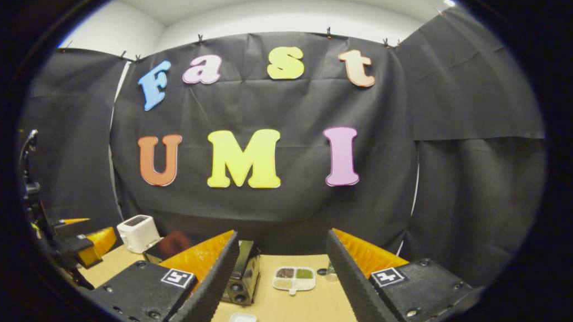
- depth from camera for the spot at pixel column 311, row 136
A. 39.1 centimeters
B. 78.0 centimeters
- B.
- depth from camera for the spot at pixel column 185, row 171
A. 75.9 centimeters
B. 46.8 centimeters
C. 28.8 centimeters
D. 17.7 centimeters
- A.
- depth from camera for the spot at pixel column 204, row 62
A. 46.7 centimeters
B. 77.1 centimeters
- B.
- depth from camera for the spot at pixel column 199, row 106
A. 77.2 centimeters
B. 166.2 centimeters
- A.
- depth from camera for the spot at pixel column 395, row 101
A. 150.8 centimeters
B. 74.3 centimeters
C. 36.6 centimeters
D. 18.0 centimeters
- B.
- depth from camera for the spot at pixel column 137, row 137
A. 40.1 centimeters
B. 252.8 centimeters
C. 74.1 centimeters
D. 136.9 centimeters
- C.
